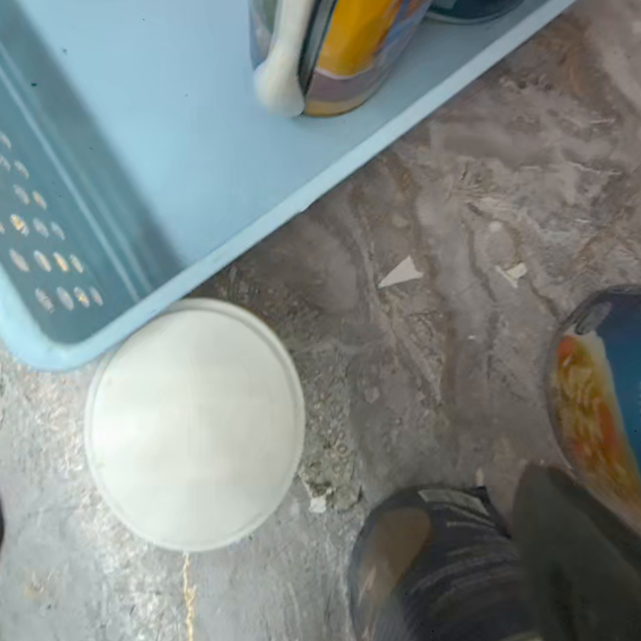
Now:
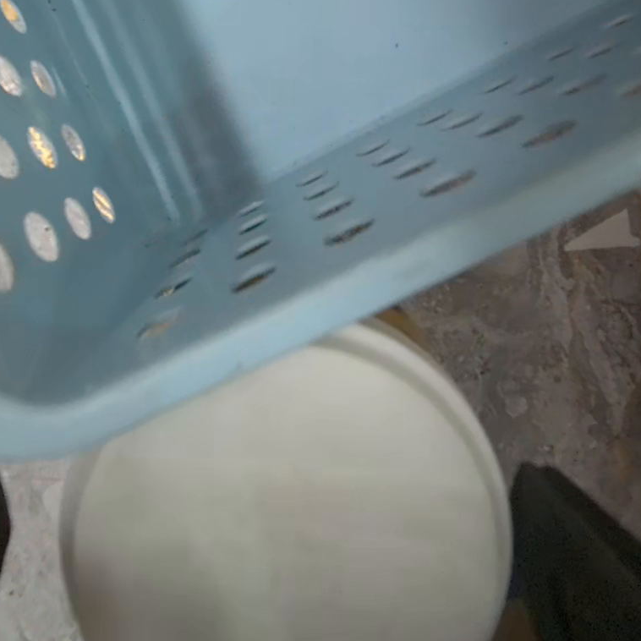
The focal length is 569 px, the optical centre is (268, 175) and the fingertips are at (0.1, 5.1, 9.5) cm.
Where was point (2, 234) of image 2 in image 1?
[47, 291]
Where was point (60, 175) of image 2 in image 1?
[71, 275]
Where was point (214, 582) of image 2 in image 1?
[162, 432]
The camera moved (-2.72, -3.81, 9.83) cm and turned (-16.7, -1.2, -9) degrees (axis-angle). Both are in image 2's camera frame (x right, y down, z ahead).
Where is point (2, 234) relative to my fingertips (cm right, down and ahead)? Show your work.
Match in image 1: (47, 291)
Lens distortion: small, but non-square pixels can throw off triangulation
Depth by eye ≈ 8.5 cm
Right of the camera = (x - centre x) × depth / focal length = (2 - 268) × 8.5 / 569 = -4.0 cm
Down from the camera = (y - centre y) × depth / focal length = (234 - 175) × 8.5 / 569 = 0.9 cm
Offset = (right, down, depth) - fingertips = (-4.0, 0.9, 8.5) - (0.1, 5.1, 9.5) = (-4.1, -4.2, -1.0) cm
Would the fingertips close on that exact spot? no
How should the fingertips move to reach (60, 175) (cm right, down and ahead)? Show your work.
Match in image 1: (71, 275)
Lens distortion: small, but non-square pixels can throw off triangulation
Depth by eye ≈ 10.8 cm
Right of the camera = (x - centre x) × depth / focal length = (60 - 268) × 10.8 / 569 = -3.9 cm
Down from the camera = (y - centre y) × depth / focal length = (175 - 175) × 10.8 / 569 = 0.0 cm
Offset = (right, down, depth) - fingertips = (-3.9, 0.0, 10.8) - (0.1, 5.1, 9.5) = (-4.0, -5.1, 1.3) cm
Would the fingertips close on that exact spot? no
